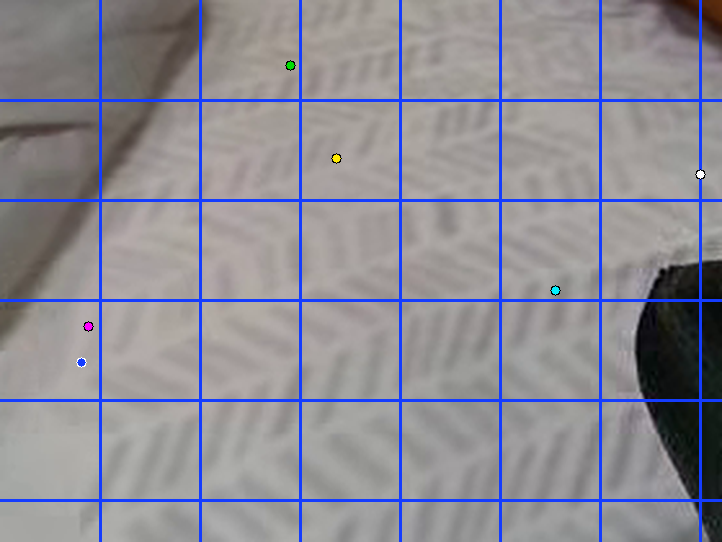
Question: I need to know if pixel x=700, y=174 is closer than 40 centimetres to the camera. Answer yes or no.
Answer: no

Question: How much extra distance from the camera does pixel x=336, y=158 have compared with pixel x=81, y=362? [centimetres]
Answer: about 11.6 centimetres

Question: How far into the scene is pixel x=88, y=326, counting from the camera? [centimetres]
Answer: about 45.6 centimetres

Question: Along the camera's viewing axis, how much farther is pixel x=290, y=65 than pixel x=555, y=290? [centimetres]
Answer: about 13.1 centimetres

